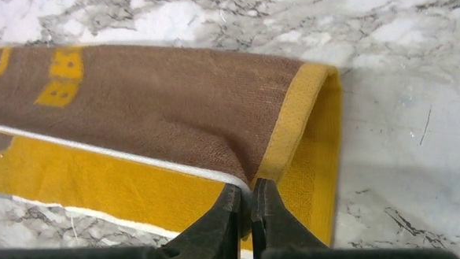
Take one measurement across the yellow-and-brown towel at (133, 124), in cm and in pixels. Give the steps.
Actual span ≈ 13.8 cm
Edges: (127, 220), (139, 47)
Span in pixels = √((139 - 127)² + (220 - 47)²) = 173 px
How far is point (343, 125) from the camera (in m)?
0.19
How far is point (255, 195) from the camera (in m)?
0.12
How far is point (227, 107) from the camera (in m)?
0.20
